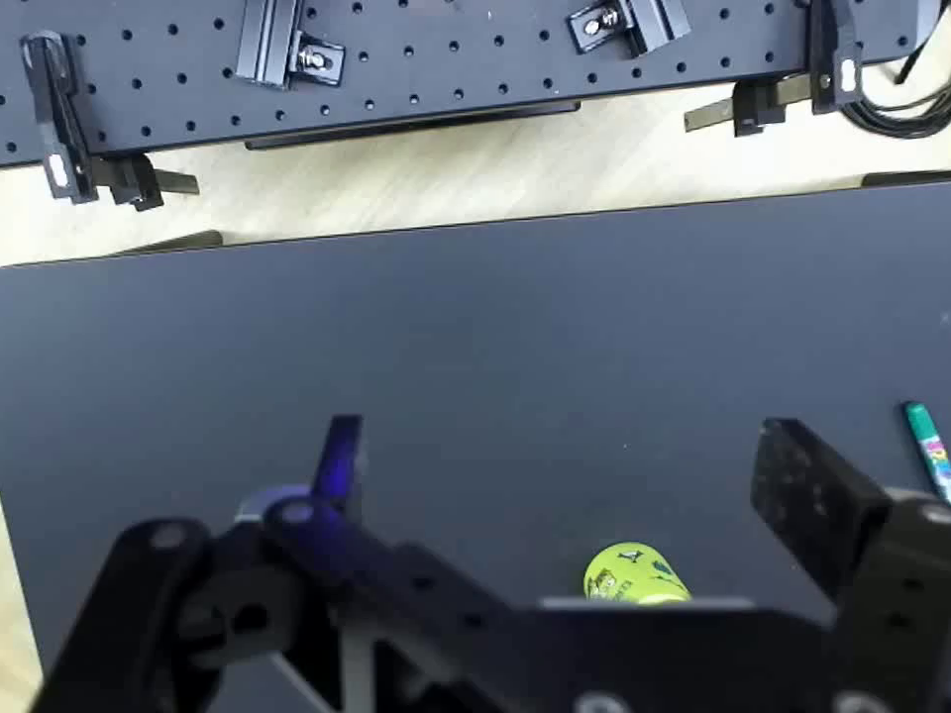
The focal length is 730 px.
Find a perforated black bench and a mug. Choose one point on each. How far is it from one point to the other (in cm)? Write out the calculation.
Perforated black bench: pixel (426, 69), depth ≈ 51.5 cm
Mug: pixel (632, 574), depth ≈ 64.3 cm
Difference in the image plane ≈ 43.6 cm
Depth difference = 64.3 - 51.5 = 12.8 cm
Straight-line distance = sqrt(difference in the image plane^2 + depth difference^2) = sqrt(43.6^2 + 12.8^2) = 45.4 cm
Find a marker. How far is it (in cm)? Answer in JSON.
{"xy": [935, 455], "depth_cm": 66.6}
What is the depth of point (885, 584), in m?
0.092
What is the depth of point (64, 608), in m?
0.696
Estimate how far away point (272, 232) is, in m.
1.383
